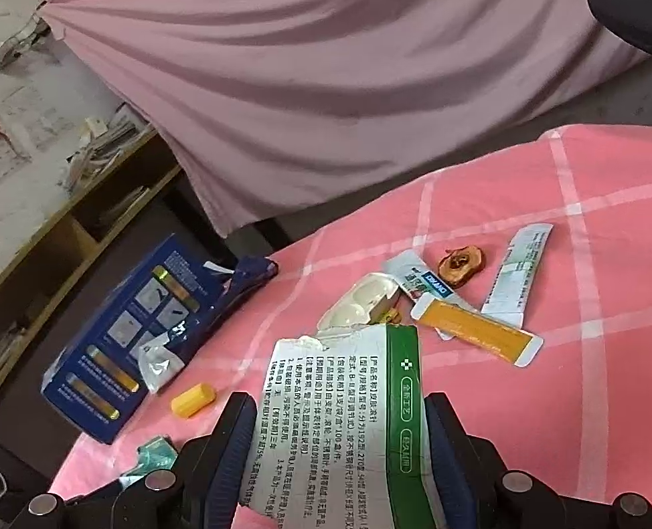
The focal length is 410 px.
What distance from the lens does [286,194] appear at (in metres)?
1.20

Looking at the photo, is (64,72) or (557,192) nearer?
(557,192)

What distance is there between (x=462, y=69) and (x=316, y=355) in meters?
0.93

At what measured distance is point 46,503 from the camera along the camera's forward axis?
0.06 m

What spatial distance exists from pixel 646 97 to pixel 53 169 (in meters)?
1.78

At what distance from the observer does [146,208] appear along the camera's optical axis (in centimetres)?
106.3

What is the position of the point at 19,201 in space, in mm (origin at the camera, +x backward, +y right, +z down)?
(-1032, -970, -220)

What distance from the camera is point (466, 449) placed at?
0.08 metres

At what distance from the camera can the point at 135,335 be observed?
0.32m

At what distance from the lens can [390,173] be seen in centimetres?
106.7

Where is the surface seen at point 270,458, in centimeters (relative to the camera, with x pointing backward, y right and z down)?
(-9.6, -1.5, 4.9)

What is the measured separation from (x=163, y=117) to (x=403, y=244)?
106.2cm

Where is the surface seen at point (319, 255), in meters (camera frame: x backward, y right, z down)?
(-0.342, -0.005, -0.008)

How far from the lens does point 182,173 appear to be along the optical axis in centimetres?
118.2

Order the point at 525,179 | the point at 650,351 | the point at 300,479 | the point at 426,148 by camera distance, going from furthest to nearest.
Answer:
1. the point at 426,148
2. the point at 525,179
3. the point at 650,351
4. the point at 300,479

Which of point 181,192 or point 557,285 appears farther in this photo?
point 181,192

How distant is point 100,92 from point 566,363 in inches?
63.39

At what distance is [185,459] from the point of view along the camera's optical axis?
0.264 ft

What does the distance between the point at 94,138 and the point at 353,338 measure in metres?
1.35

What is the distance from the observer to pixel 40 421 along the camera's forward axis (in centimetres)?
72.7

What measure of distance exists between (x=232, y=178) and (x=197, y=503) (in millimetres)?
1188

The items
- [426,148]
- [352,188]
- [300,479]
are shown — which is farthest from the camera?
[352,188]

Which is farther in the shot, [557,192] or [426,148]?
[426,148]
